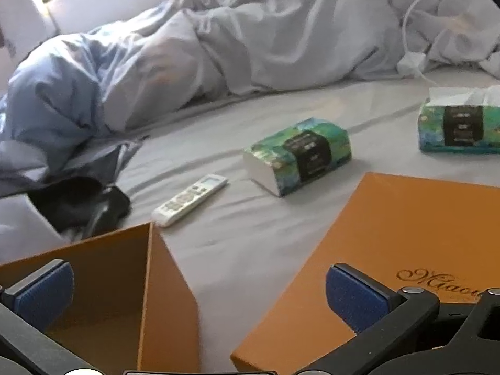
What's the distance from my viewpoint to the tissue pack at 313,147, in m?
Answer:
0.506
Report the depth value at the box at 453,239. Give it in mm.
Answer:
272
